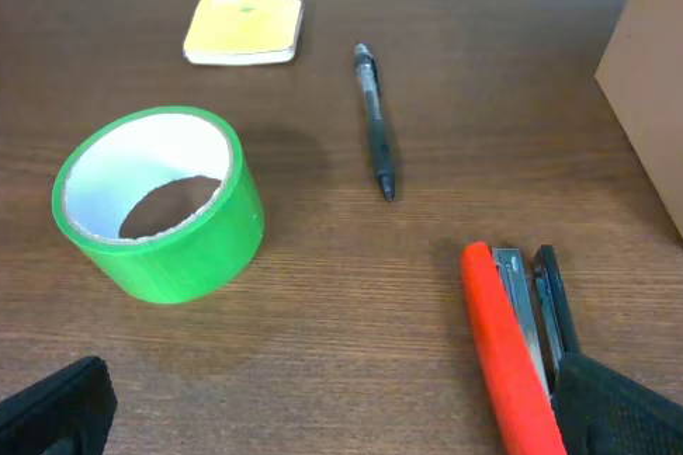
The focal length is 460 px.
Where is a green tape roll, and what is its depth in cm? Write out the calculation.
Position in the image: (167, 145)
Endpoints: (117, 120), (204, 294)
Apparent span = sqrt((204 - 117)^2 + (294 - 120)^2) = 195 px
True span ≈ 9.8 cm
Distance = focal length * true span / apparent span = 460 * 9.8 / 195 = 23.1 cm
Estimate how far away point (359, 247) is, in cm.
23.7
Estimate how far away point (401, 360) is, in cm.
20.2
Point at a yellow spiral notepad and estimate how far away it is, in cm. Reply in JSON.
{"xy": [246, 20], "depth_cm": 34.9}
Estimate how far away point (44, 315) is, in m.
0.229
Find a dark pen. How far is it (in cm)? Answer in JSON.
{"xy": [364, 63], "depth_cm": 31.3}
